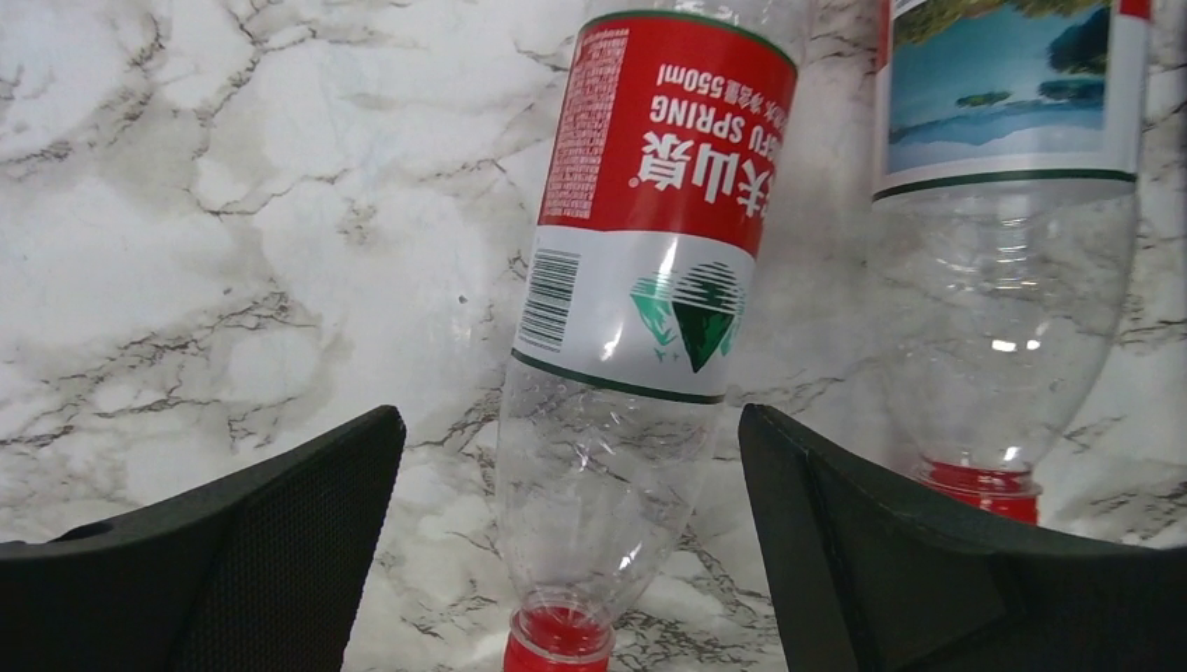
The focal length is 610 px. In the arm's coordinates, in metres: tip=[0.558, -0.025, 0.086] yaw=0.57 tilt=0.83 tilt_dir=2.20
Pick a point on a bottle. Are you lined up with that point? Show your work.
Bottle: pixel (682, 76)
Where the gripper would land if it went straight down: (587, 388)
Error right in the image ≈ 0.027 m
Error up in the image ≈ 0.083 m
Image right, in the arm's axes = (cos(yaw), sin(yaw)) = (cos(0.57), sin(0.57)) = (0.842, 0.540)
Image up, in the arm's axes = (-sin(yaw), cos(yaw)) = (-0.540, 0.842)
Move = error right * image right + error up * image up = 0.027 * (0.842, 0.540) + 0.083 * (-0.540, 0.842) = (-0.022, 0.084) m
Target = tip + move = (0.558, -0.025) + (-0.022, 0.084) = (0.536, 0.059) m
Length of the move = sqrt((-0.022)^2 + 0.084^2) = 0.087 m
Lined up (within 0.02 m)? 0.087 >= 0.02, so no
